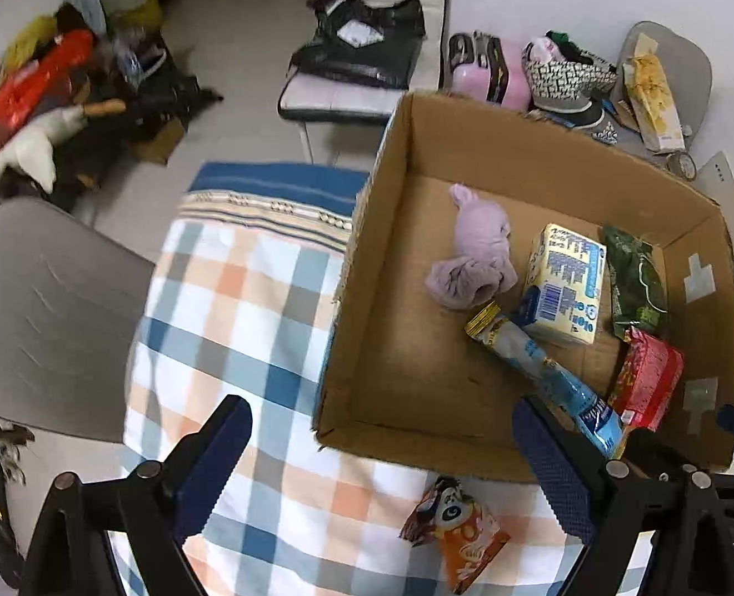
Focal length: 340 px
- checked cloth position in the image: (x=244, y=322)
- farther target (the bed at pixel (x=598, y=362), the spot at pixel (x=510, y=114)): Not in the image.
